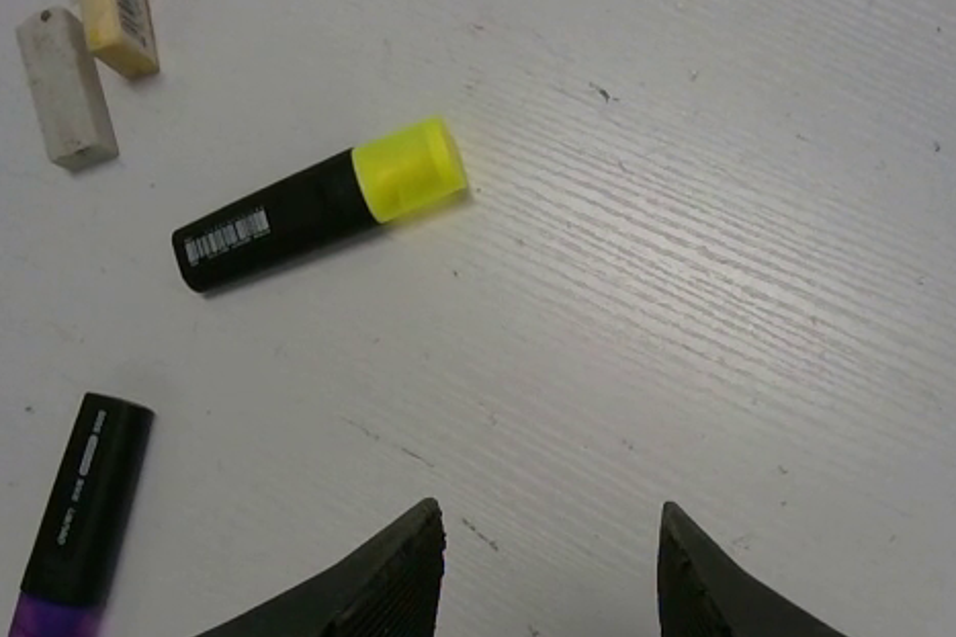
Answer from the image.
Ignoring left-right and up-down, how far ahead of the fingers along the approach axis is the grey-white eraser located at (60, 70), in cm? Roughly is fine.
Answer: 20 centimeters
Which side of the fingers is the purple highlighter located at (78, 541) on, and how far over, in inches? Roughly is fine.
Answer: 7 inches to the left
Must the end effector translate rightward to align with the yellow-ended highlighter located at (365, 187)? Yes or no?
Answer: no
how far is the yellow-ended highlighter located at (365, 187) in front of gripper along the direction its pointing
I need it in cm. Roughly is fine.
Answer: 15 centimeters
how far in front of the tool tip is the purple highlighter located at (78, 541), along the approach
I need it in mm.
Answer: 61 millimeters
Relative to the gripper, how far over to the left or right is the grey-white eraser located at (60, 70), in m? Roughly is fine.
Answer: 0.18 meters to the left
